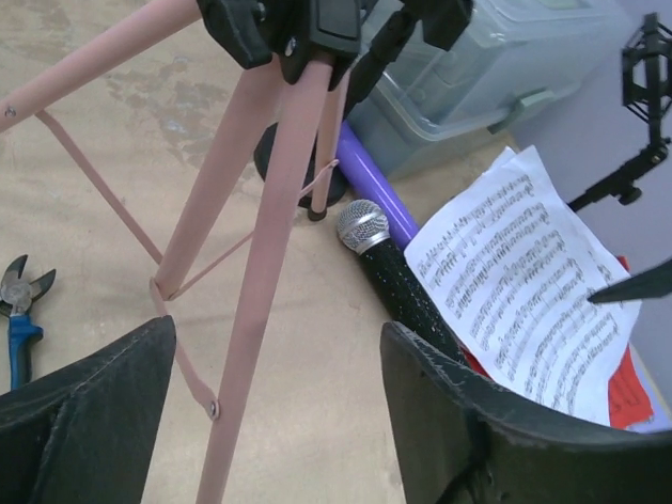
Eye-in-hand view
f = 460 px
Tell me which of pixel (474, 355) and pixel (141, 176) sits nearer to the lens.

I'd say pixel (141, 176).

Tell me the distance from the viewpoint to pixel (235, 198).

17.3in from the camera.

how far away is pixel (604, 119) from the camera in this shot

Looks like 28.6in.

Estimate the distance from the camera to pixel (109, 484).

Estimated at 3.6in.

How far is pixel (338, 375) from where the picture was taken?

Maybe 15.7in.

Quick sanity check: pixel (669, 63) more than 8.3in out from the camera? Write 1 for yes and 0 for no.

1

